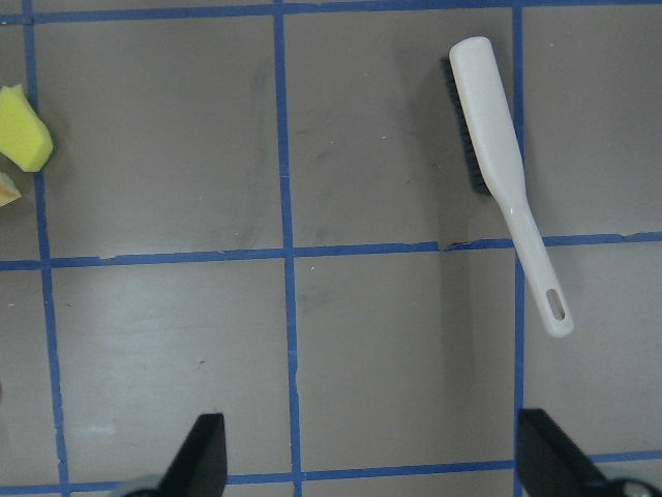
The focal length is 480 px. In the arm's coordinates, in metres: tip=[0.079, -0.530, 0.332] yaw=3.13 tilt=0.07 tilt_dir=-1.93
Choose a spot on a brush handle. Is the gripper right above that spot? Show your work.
Brush handle: at (539, 269)
Where the gripper would land: (338, 296)
Offset right in the picture: about 0.175 m
Offset up in the picture: about 0.029 m
Picture right, in the arm's axes = (cos(yaw), sin(yaw)) = (cos(3.13), sin(3.13)) = (-1.000, 0.012)
Picture up, in the arm's axes = (-sin(yaw), cos(yaw)) = (-0.012, -1.000)
Move = offset right * picture right + offset up * picture up = 0.175 * (-1.000, 0.012) + 0.029 * (-0.012, -1.000) = (-0.175, -0.027) m
Target = tip + move = (0.079, -0.530) + (-0.175, -0.027) = (-0.096, -0.557) m
Distance to move = sqrt((-0.175)^2 + (-0.027)^2) = 0.177 m
Lined up (within 0.02 m)? 0.177 >= 0.02, so no
